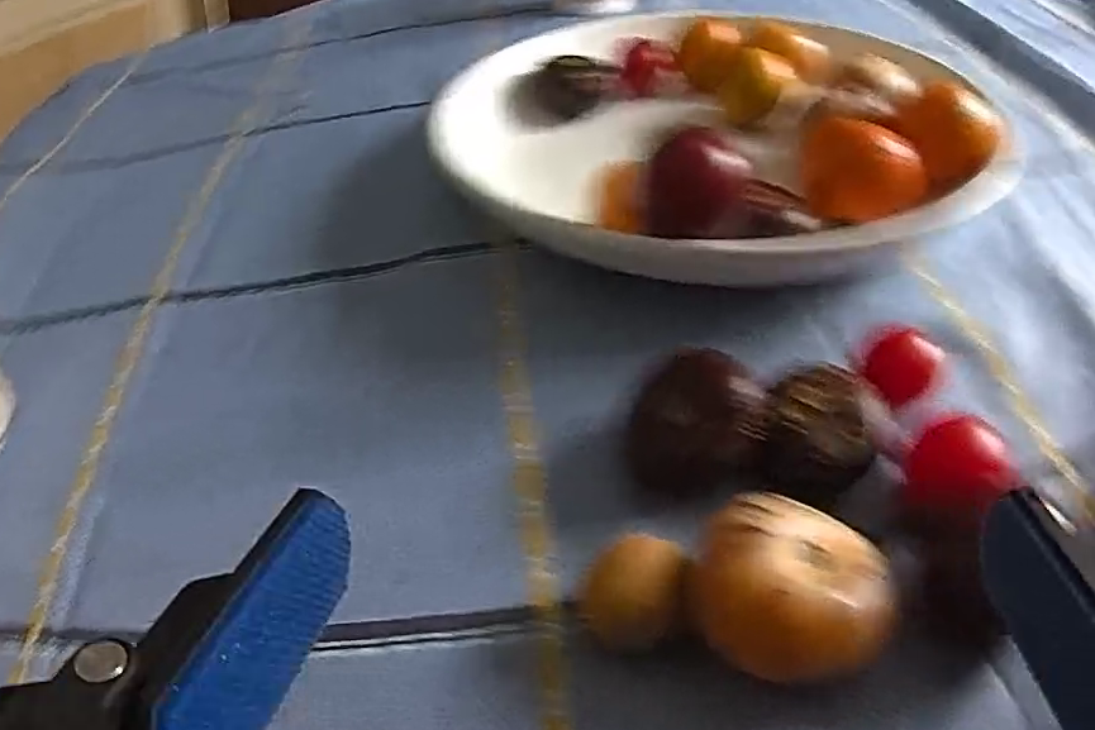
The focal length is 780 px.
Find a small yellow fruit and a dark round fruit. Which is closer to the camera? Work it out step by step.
Small yellow fruit: at (628, 599), depth ≈ 16.4 cm
Dark round fruit: at (699, 410), depth ≈ 20.6 cm
Comparison: 16.4 < 20.6
Closer: small yellow fruit
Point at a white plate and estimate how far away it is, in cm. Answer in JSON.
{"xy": [531, 176], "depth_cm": 34.1}
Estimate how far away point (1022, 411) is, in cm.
23.4
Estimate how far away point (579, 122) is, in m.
0.388
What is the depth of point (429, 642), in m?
0.174
